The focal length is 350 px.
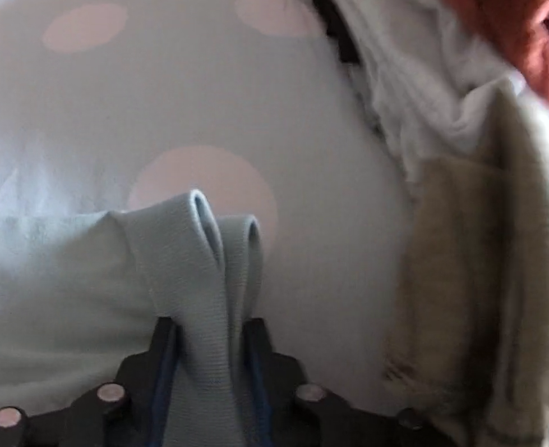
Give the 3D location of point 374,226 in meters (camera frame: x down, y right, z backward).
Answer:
(0.001, 0.046, -0.156)

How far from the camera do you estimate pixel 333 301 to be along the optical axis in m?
0.140

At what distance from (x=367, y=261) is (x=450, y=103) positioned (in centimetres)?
7.6

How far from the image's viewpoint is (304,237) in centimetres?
14.9

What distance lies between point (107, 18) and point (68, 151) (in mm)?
117

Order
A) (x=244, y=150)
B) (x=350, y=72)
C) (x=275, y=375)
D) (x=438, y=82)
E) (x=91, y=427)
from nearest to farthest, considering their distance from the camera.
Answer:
(x=91, y=427) < (x=275, y=375) < (x=438, y=82) < (x=244, y=150) < (x=350, y=72)

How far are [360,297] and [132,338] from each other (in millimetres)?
93

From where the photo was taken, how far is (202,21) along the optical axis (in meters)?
0.199

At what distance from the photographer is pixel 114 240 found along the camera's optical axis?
0.132 meters

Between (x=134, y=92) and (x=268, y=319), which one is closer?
(x=268, y=319)

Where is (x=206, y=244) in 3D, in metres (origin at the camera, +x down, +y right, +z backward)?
(0.007, -0.023, -0.118)

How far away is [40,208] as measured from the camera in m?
0.136

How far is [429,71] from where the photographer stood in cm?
13.4

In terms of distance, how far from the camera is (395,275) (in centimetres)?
14.9

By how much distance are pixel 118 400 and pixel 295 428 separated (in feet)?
0.136

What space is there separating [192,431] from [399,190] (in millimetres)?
140

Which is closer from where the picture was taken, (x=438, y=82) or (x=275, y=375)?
(x=275, y=375)

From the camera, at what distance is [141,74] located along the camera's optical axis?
174 millimetres

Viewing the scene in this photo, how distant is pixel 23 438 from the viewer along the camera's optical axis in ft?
0.162

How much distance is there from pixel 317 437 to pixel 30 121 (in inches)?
7.76

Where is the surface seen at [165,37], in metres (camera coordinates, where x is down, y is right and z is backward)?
(-0.116, -0.062, -0.188)

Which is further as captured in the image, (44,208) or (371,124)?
(371,124)

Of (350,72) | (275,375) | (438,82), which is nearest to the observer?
(275,375)
